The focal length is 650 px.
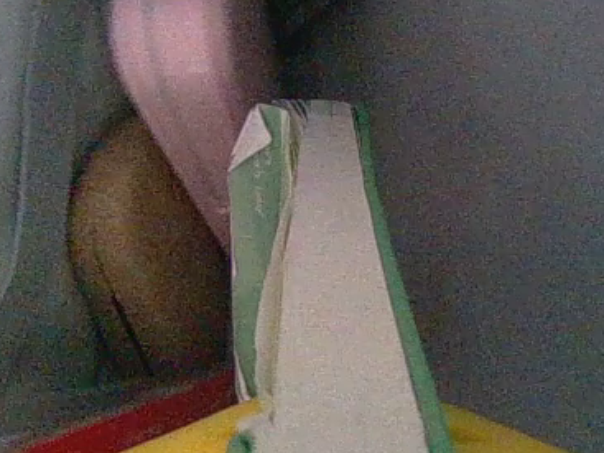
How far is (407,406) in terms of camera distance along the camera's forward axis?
0.068 m

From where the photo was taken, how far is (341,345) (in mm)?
75

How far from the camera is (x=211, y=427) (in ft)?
0.267

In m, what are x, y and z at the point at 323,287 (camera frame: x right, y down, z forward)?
(0.003, 0.008, 0.084)

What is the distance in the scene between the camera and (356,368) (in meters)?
0.072

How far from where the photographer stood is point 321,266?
0.087 metres

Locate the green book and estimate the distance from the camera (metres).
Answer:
(325,338), 0.076 metres

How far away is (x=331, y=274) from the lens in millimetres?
86

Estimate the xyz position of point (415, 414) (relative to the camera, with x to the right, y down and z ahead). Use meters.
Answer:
(0.012, 0.019, 0.067)

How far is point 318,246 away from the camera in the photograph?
0.298 ft

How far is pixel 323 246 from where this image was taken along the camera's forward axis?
9.1 cm
